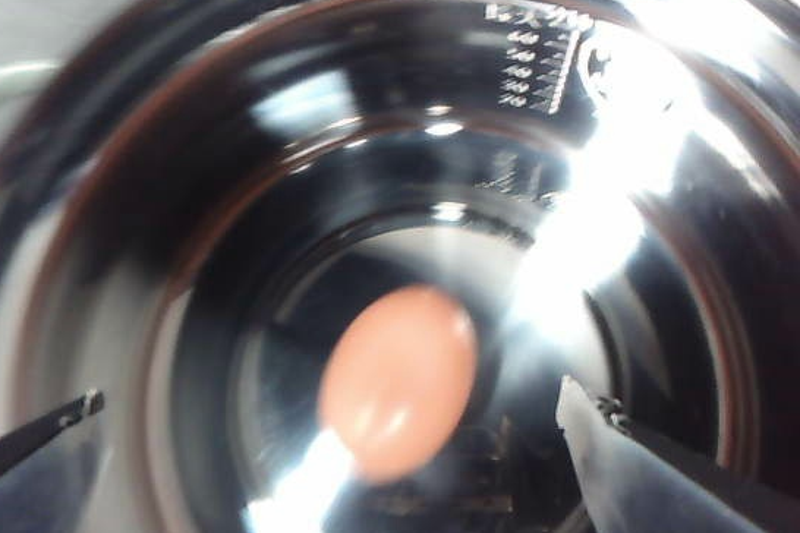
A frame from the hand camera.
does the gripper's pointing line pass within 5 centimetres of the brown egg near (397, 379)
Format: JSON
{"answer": true}
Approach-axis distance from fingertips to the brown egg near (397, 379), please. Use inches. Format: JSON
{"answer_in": 2.0}
